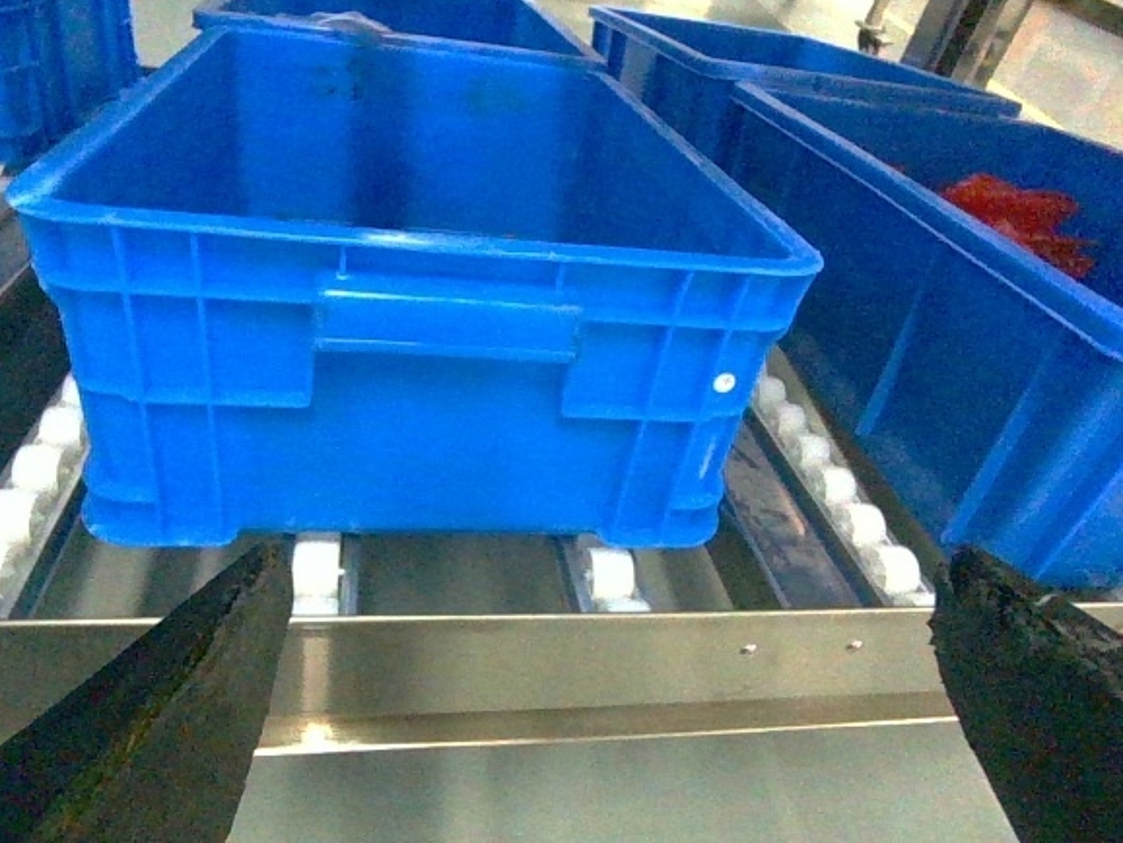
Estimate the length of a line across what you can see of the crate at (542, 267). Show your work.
True size ≈ 30.6 cm
Endpoints: (34, 267), (818, 267)
Size in pixels = 818 - 34 = 784 px
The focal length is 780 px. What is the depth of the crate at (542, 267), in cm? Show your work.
Depth = focal length × true size / size in pixels = 780 × 30.6 / 784 = 30.4 cm
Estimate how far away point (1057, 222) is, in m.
0.735
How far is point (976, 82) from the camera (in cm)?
101.2
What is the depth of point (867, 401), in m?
0.525
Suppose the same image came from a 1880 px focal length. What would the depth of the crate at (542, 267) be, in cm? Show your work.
Depth = focal length × true size / size in pixels = 1880 × 30.6 / 784 = 73.4 cm
